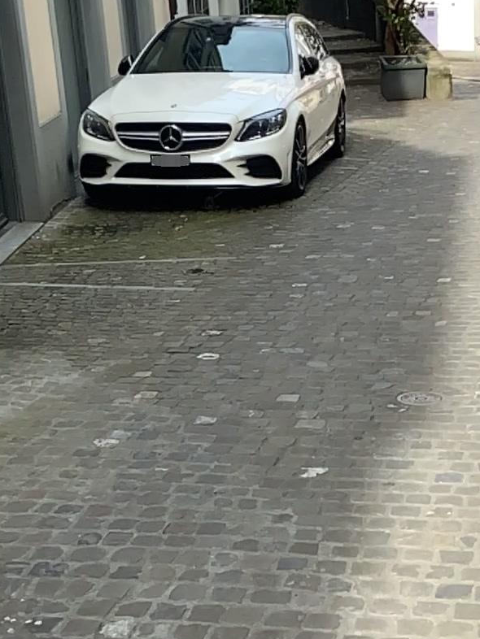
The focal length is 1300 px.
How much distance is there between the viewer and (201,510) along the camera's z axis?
396 centimetres

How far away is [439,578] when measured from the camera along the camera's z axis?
343cm

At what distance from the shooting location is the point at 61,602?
11.1ft

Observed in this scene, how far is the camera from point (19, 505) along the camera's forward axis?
4084mm

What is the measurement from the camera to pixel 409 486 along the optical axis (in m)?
4.09

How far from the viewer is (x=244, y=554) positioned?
364 cm
